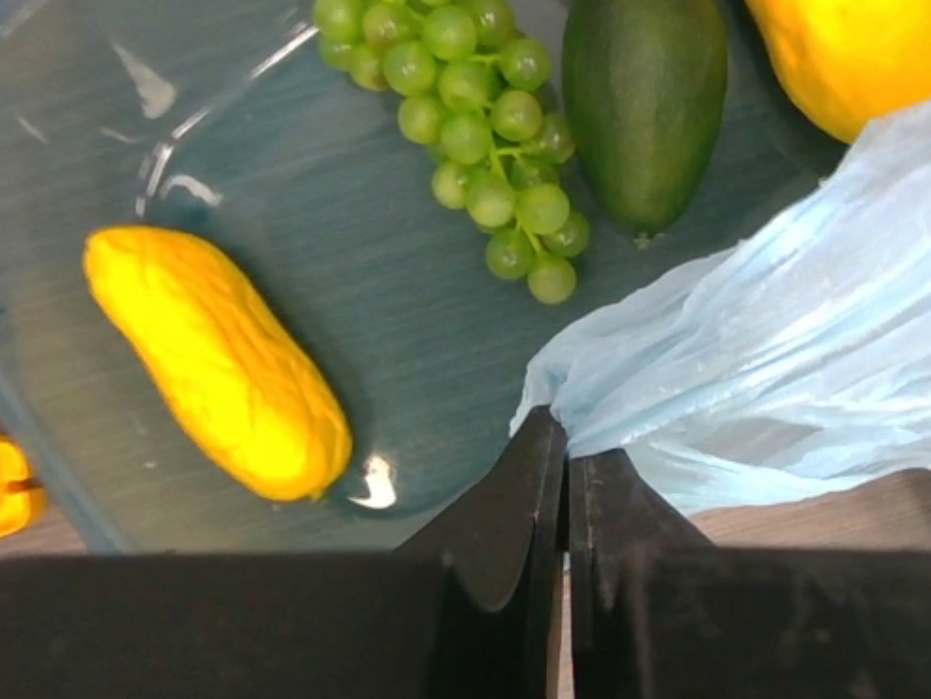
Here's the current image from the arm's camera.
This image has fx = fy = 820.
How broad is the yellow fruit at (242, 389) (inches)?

1.8 in

